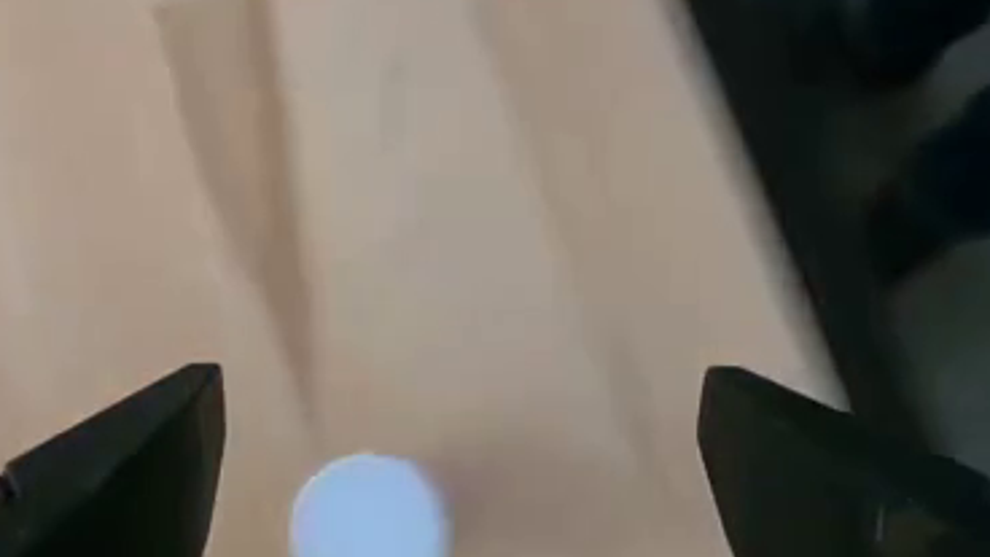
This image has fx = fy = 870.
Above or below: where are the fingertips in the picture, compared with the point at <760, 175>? below
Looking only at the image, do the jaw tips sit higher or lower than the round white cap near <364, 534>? higher
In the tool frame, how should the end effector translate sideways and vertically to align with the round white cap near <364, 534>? left: 1.7cm, down: 4.1cm
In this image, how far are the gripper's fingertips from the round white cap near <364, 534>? 5.3cm
